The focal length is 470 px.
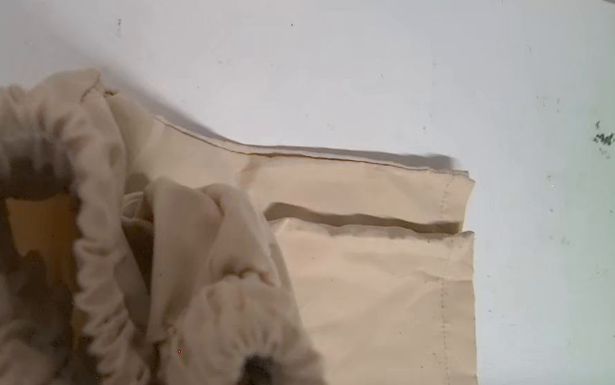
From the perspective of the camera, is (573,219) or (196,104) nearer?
(196,104)

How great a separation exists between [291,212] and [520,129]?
24.9cm

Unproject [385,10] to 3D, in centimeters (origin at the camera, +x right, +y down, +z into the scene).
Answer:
(5.9, -14.3, 44.8)

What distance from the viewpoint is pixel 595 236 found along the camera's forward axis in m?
0.52

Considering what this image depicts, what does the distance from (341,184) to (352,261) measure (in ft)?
0.19

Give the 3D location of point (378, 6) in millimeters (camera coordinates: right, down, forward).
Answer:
(53, -146, 445)

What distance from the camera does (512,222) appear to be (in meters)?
0.48

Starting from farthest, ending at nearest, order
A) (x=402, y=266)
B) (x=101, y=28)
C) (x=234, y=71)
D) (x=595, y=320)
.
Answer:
(x=595, y=320) → (x=402, y=266) → (x=234, y=71) → (x=101, y=28)

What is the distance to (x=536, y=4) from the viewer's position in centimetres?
54.2

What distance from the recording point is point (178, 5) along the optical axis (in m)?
0.35

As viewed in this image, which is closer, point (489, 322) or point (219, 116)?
point (219, 116)

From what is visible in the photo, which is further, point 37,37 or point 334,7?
point 334,7

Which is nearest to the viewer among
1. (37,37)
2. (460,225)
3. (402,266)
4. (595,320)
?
(37,37)

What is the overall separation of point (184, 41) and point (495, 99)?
294 mm

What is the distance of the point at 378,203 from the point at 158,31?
211 millimetres

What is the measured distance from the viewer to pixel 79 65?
0.30 meters

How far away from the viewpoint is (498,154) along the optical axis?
0.48m

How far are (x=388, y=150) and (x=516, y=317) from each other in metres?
0.18

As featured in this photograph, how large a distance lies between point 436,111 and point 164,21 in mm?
245

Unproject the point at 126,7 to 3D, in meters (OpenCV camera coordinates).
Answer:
(-0.131, -0.125, 0.329)

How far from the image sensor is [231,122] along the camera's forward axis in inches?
13.97

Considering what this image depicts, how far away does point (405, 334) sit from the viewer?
39.5cm

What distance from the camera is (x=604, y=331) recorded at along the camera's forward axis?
0.51m
